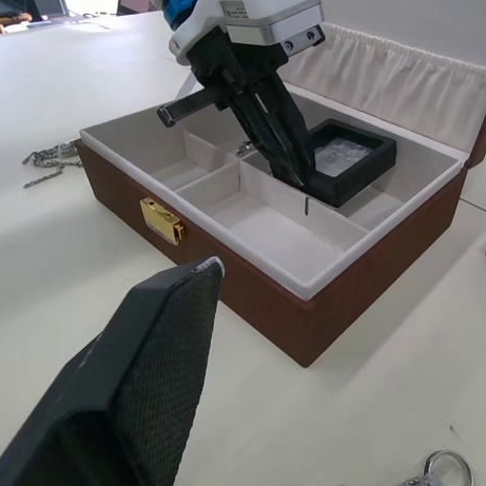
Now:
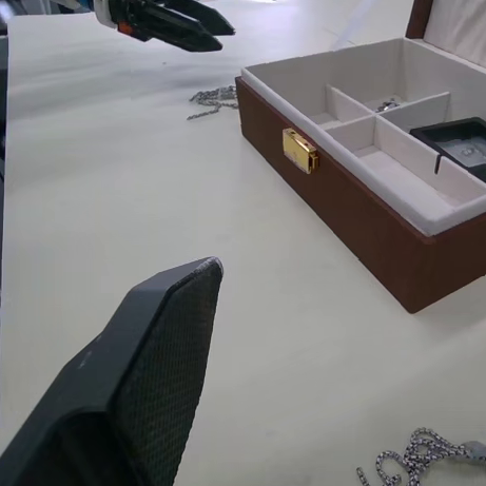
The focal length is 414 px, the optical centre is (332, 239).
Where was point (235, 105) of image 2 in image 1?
[81, 165]
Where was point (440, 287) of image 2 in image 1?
[327, 336]
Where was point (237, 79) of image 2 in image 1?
[78, 142]
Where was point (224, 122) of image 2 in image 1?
[70, 184]
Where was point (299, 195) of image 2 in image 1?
[172, 260]
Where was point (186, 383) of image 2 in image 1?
on the gripper
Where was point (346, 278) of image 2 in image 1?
[236, 345]
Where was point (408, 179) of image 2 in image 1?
[280, 223]
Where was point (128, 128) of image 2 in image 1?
out of view
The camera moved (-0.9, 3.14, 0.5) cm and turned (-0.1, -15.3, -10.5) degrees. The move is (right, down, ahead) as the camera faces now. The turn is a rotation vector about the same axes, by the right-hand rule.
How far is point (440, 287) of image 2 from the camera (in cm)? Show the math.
In image 1: (327, 336)
Lens distortion: small
With the camera's turn undone = (327, 336) rotated by (0.1, 15.3, 10.5) degrees = (421, 346)
Shift in y = 346 - 287 = 59 px
Pixels from centre = 346 - 239 = 107 px
Depth = (focal length × move down - pixels from centre × move ahead) / shift = (414 × 3.14 - 107 × 0.5) / 59 = (1299.96 - 53.5) / 59 = 1246.46 / 59 = 21.1 cm
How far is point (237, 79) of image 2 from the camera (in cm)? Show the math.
In image 1: (78, 142)
Lens distortion: small
With the camera's turn undone = (78, 142) rotated by (0.1, 15.3, 10.5) degrees = (230, 121)
Shift in y = 121 - 79 = 42 px
Pixels from centre = 121 - 239 = -118 px
Depth = (focal length × move down - pixels from centre × move ahead) / shift = (414 × 3.14 - (-118) × 0.5) / 42 = (1299.96 - (-59)) / 42 = 1358.96 / 42 = 32.4 cm
